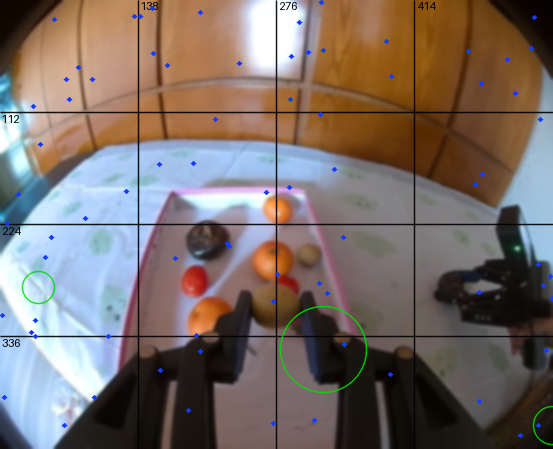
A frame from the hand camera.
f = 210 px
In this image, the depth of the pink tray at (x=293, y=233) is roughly 26.2 cm.
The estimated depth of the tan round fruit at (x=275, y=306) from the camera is 10.4 cm.
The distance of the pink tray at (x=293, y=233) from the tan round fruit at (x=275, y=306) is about 16.5 cm.
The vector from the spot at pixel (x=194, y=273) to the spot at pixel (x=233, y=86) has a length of 44.6 cm.
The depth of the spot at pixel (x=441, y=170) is 43.6 cm.
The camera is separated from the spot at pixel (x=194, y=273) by 18.2 cm.
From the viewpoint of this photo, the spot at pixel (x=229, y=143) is 45.7 cm away.
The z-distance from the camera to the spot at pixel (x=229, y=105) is 43.0 cm.
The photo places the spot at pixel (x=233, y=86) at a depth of 39.4 cm.
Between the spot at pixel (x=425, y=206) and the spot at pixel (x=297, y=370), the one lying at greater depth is the spot at pixel (x=425, y=206).
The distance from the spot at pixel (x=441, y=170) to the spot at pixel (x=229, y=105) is 59.3 cm.
